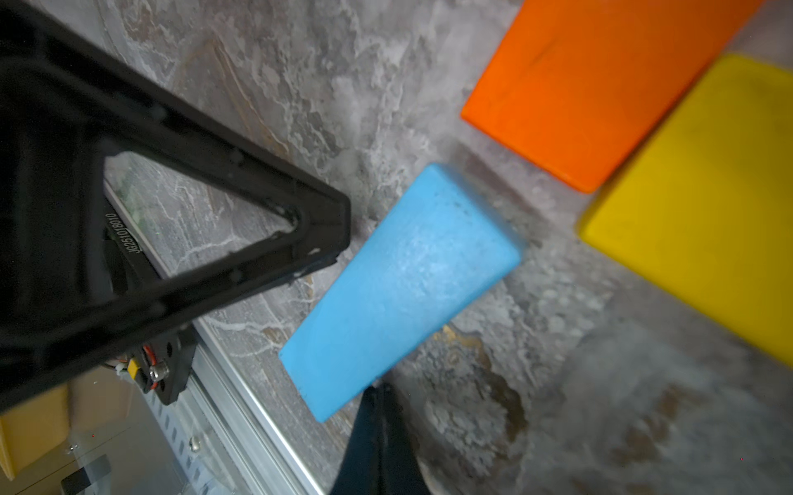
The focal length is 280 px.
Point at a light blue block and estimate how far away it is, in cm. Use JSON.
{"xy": [442, 248], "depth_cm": 6.3}
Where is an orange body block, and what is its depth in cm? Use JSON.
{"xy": [593, 66], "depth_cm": 4.5}
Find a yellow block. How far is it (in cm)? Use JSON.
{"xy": [692, 217], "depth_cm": 4.1}
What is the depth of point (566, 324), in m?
0.07
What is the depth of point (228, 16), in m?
0.11
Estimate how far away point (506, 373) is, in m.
0.07
